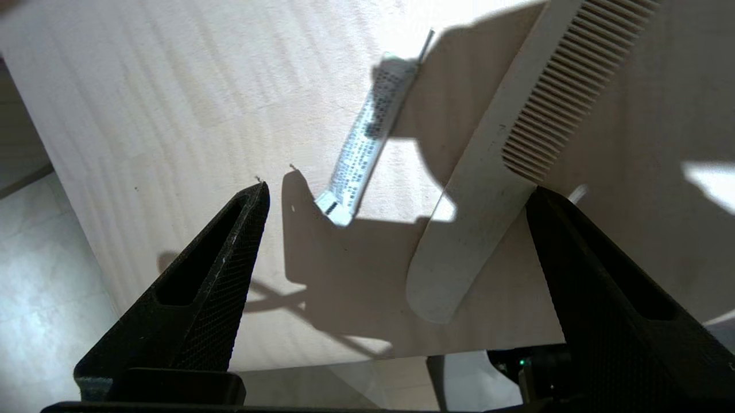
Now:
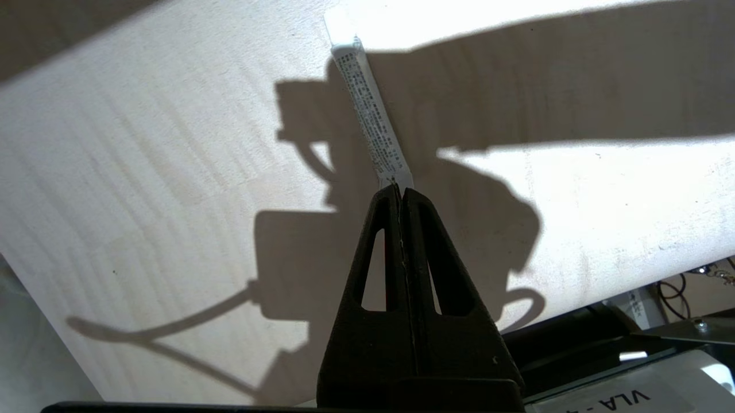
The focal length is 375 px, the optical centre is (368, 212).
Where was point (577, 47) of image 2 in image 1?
out of view
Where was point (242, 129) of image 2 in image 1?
[267, 43]
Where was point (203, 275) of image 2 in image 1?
[215, 206]
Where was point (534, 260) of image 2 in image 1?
hidden
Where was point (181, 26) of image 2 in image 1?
out of view
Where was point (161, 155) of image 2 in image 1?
[185, 67]
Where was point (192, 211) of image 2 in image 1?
[210, 134]
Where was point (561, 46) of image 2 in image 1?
out of view
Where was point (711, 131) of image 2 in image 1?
out of view
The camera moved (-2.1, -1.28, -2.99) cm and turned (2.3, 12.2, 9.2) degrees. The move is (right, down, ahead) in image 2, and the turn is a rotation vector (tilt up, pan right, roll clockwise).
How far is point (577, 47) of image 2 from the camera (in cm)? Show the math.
In image 1: out of view, so can't triangulate
Estimated depth: about 14.3 cm
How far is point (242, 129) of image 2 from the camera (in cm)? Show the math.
In image 1: (267, 43)
Lens distortion: small
Corrected for the turn = (267, 43) rotated by (-2.3, -12.2, -9.2) degrees = (150, 72)
Shift in x = 150 - 242 = -92 px
Pixels from centre = 150 - 368 = -218 px
Depth = (focal length * move right - pixels from centre * move ahead) / shift = (375 * (-2.1) - (-218) * (-2.99)) / (-92) = (-787.5 - 651.82) / (-92) = -1439.32 / (-92) = 15.6 cm
